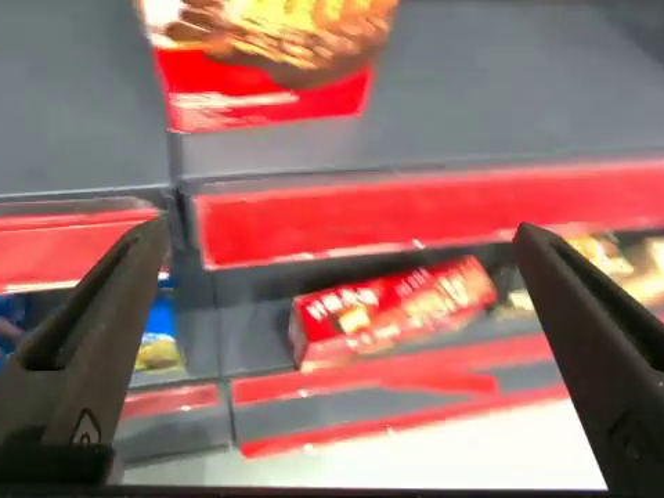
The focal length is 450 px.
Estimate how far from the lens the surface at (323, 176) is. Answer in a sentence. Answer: That's 0.217 m.
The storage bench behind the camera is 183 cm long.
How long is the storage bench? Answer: 183 cm
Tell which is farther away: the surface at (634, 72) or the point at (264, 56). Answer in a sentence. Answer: The surface at (634, 72) sits farther back.
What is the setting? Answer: Dark store-style shelves with red strips along their edges.
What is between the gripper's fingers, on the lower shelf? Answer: a red packaged box
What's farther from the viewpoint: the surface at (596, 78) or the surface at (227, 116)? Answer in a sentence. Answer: The surface at (596, 78) is deeper.
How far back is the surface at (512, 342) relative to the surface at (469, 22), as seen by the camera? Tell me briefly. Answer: Roughly 0.360 m farther from the camera.
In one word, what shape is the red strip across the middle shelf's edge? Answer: Rectangular
